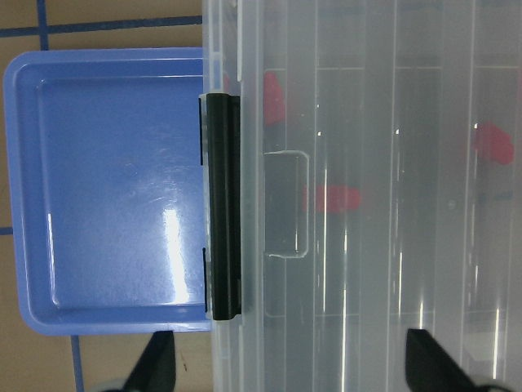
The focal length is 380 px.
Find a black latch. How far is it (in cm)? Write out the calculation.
Location: (221, 203)
Edge pixels: (222, 93), (224, 319)
Apparent span = √((224 − 222)² + (319 − 93)²) = 226 px
True span ≈ 17.9 cm
Distance = focal length × true span / apparent span = 380 × 17.9 / 226 = 30.1 cm
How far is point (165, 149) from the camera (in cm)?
46.4
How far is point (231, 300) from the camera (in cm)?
30.4
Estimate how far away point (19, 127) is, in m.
0.440
